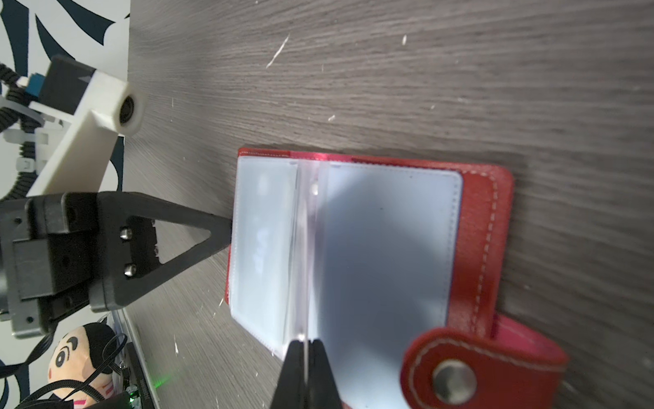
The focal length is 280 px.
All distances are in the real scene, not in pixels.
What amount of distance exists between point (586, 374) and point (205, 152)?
249mm

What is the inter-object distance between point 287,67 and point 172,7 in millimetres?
242

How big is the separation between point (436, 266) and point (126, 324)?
587 mm

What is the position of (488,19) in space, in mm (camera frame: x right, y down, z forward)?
(49, -53, 84)

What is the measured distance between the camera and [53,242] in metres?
0.140

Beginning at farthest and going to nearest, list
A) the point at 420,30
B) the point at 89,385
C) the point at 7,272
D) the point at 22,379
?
the point at 22,379 → the point at 89,385 → the point at 7,272 → the point at 420,30

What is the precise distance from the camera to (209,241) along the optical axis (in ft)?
0.592

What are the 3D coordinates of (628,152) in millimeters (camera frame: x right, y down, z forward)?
(70, -11, 67)

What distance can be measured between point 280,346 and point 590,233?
135mm

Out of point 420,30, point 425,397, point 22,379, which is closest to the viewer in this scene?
point 425,397

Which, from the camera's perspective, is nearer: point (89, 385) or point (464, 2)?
point (464, 2)

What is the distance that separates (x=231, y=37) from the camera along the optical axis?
0.642ft

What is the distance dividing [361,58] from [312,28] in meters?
0.039

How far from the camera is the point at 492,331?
0.282 ft

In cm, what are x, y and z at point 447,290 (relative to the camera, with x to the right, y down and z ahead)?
(3.8, 2.5, 9.1)

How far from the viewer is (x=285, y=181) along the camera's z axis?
14.0 centimetres

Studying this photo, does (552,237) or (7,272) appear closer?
(552,237)

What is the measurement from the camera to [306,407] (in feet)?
0.238

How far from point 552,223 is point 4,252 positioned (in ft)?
0.765

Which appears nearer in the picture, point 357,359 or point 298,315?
point 357,359

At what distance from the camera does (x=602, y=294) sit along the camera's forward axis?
0.236 ft

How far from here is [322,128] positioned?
0.440ft

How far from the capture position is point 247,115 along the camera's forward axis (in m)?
0.182
